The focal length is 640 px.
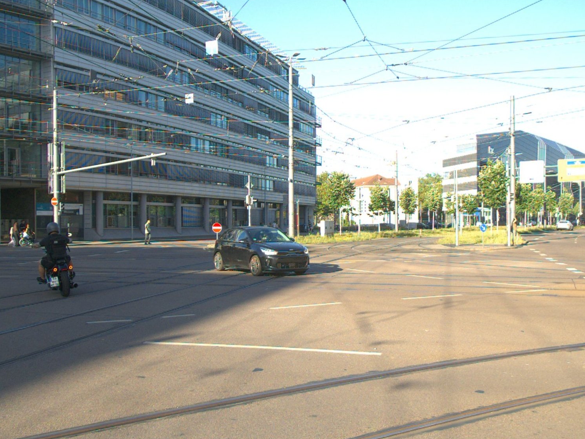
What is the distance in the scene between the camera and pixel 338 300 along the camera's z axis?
495 inches

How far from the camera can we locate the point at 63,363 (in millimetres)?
7066

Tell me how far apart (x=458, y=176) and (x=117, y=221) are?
3326 centimetres

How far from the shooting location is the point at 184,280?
57.2 ft

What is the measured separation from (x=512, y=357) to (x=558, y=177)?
6476cm

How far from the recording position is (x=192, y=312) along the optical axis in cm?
1103

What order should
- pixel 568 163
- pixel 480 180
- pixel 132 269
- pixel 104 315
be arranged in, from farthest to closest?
pixel 568 163 > pixel 480 180 > pixel 132 269 > pixel 104 315

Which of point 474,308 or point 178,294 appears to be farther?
point 178,294

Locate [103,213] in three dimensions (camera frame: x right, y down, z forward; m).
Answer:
(-17.06, -0.56, 56.79)

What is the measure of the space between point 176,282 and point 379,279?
546 centimetres

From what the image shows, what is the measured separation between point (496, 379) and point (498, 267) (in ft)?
52.2

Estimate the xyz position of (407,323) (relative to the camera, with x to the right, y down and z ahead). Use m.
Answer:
(1.74, 1.50, 9.67)

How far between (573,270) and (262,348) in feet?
48.5

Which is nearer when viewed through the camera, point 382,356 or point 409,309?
point 382,356

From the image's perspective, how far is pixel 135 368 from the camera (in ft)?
21.9

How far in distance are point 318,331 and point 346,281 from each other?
7918 mm

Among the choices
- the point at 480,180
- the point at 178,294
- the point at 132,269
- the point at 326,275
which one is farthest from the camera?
the point at 480,180

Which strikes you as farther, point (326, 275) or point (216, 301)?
point (326, 275)

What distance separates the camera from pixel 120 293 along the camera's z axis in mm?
14408

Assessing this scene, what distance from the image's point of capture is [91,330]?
918 cm

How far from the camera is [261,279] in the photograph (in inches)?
694

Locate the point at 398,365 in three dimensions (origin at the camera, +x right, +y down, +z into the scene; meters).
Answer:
(1.13, 1.49, 6.86)

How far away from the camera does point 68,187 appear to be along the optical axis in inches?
2090
